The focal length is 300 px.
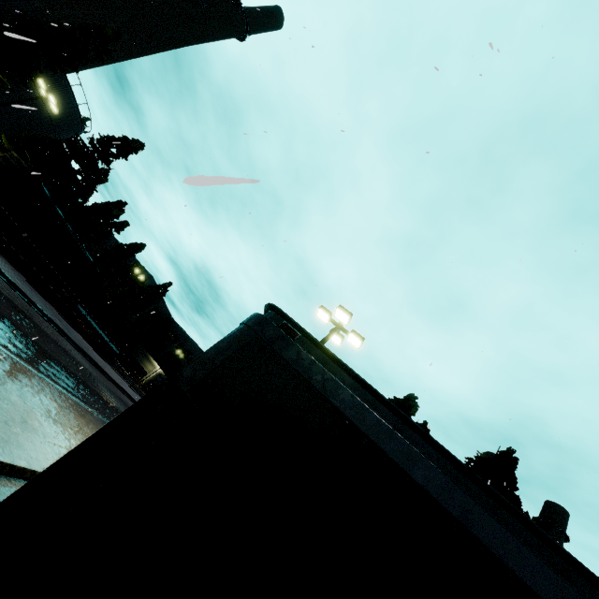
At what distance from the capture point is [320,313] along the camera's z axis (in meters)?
13.5

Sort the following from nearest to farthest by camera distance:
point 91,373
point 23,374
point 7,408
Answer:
point 7,408 → point 23,374 → point 91,373

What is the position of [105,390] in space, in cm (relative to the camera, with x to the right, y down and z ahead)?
(-1536, 722, 2369)

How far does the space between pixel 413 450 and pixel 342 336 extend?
40.7ft

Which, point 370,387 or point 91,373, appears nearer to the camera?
point 370,387

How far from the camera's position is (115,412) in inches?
836

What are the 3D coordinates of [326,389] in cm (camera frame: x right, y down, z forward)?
(13, 44, 146)

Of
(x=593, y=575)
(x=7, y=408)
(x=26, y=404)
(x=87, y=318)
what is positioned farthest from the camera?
(x=87, y=318)

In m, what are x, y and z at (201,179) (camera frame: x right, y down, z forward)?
(-0.22, -0.27, 0.67)

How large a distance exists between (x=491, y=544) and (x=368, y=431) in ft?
1.88

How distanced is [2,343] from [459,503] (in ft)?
48.8

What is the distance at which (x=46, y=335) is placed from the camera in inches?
725

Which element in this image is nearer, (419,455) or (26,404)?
(419,455)

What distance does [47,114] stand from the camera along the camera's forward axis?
3250 centimetres

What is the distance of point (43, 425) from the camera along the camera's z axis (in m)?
8.34

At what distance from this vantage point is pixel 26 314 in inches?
696

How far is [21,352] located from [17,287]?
10.6 meters

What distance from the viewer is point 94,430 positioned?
40.5 feet

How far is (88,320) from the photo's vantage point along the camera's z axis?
3288cm

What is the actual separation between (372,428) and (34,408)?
1099 centimetres

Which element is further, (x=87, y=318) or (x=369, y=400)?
(x=87, y=318)

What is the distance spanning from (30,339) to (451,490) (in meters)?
19.2

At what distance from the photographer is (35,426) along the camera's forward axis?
7.84 m
